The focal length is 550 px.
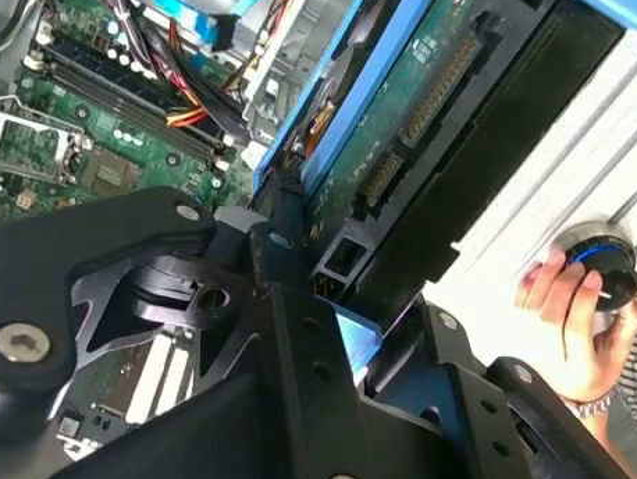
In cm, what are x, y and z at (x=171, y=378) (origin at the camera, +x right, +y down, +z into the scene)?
(-13.1, 12.4, 48.4)

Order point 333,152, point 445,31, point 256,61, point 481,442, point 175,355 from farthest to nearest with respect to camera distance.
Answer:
point 175,355 > point 256,61 > point 333,152 > point 445,31 > point 481,442

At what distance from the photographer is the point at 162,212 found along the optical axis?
103 millimetres

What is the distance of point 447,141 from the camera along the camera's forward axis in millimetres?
104

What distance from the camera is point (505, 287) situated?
518 mm

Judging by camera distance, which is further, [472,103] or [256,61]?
[256,61]

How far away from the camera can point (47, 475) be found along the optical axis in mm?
62

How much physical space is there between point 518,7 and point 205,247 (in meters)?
0.07

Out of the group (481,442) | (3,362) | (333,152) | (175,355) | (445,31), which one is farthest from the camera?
(175,355)

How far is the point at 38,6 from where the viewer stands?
1.247ft

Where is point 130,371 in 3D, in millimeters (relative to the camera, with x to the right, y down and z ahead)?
(-160, 112, 459)

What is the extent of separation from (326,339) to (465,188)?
4.1cm

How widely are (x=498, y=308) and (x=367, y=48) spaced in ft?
1.40

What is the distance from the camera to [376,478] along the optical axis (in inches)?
2.64

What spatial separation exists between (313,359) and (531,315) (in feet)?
1.46

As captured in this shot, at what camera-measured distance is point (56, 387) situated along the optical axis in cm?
6.2

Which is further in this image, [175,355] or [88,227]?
[175,355]

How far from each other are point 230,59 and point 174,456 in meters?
0.38

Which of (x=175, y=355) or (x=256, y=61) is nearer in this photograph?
(x=256, y=61)

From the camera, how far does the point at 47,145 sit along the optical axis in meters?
0.43

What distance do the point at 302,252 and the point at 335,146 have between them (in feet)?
0.11

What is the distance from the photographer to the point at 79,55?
1.259 ft

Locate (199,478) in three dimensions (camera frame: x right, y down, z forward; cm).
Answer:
(-1.4, 2.8, 6.3)
